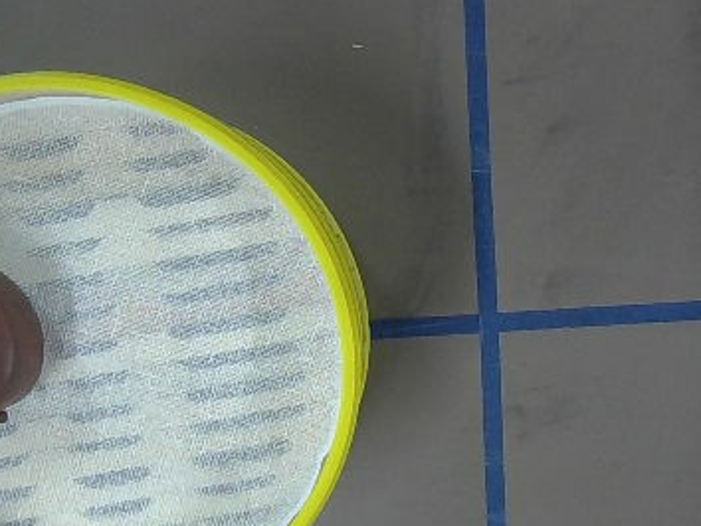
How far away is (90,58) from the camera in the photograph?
468 millimetres

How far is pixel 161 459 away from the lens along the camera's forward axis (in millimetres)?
389

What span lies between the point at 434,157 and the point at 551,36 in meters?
0.083

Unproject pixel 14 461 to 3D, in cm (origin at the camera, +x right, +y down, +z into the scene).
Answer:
(-14.2, 8.4, 39.2)

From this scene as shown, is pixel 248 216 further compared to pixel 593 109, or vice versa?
pixel 593 109

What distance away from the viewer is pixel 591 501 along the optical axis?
47.2 centimetres

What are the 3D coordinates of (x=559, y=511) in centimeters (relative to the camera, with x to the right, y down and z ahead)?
(11.1, 13.2, 47.2)

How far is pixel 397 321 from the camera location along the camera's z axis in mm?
470

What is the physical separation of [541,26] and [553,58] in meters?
0.016

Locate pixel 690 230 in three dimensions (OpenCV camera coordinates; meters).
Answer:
(0.174, -0.017, 0.462)

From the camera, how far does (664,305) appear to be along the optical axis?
0.464m

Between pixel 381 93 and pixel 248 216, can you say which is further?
pixel 381 93

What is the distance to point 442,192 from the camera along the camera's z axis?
1.526 ft

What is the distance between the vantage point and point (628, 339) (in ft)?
1.529

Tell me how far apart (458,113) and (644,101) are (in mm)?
94

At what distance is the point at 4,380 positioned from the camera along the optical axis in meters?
0.365

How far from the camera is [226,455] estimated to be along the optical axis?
1.270 feet

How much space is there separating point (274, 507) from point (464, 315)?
0.145 m

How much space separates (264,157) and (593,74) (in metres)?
0.192

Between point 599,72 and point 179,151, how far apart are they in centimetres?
21.5

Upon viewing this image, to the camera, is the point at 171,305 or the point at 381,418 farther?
the point at 381,418
